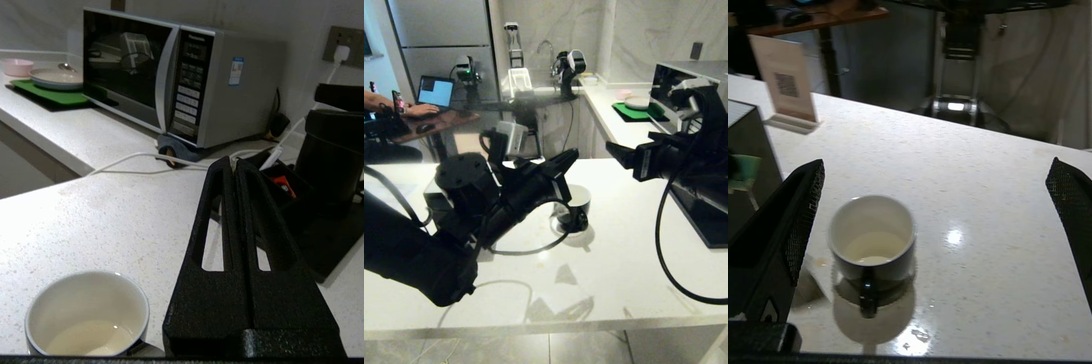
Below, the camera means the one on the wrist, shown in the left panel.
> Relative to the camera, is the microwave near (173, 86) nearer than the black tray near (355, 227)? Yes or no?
No
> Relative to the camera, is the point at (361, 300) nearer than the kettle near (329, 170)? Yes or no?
Yes
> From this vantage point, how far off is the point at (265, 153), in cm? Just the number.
63.9
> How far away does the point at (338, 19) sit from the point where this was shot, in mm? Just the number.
813
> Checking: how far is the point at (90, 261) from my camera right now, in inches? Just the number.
17.6
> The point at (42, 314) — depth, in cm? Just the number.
27.1
